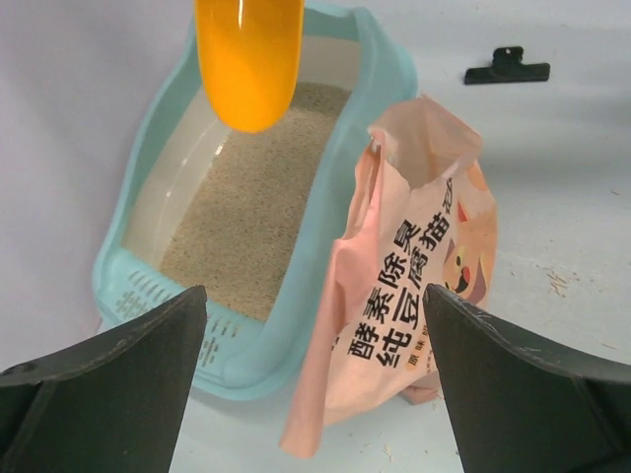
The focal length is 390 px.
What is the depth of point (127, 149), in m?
0.58
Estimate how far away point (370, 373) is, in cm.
27.3
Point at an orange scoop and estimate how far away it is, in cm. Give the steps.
Position in the image: (248, 38)
Edge pixels: (200, 66), (298, 66)
Size in the image = 298 - 200 = 98 px
Physical size ~ 6.1 cm
Depth = focal length * physical size / size in the image = 390 * 6.1 / 98 = 24.3 cm
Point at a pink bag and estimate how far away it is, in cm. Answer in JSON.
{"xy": [421, 226], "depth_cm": 28.2}
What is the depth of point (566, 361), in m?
0.08
